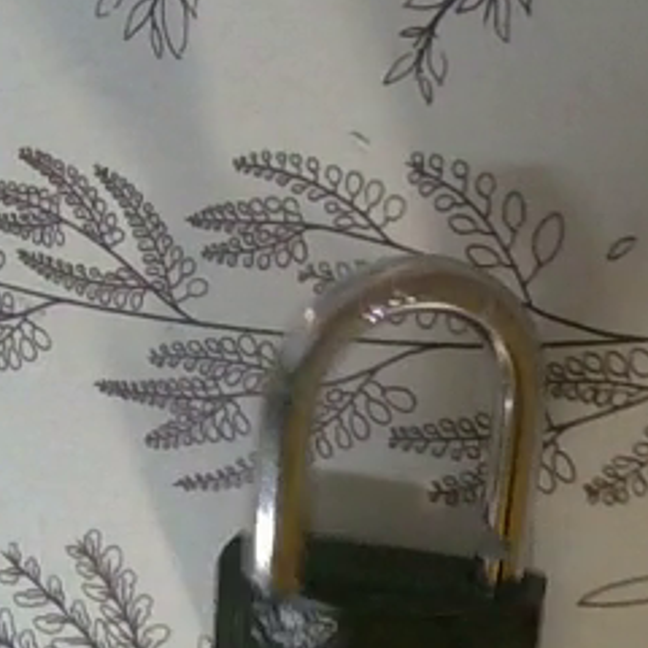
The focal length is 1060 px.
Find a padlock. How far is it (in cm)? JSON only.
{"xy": [414, 638], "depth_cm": 9.5}
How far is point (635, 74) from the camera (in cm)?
9.4
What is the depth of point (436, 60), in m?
0.099
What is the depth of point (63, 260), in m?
0.114
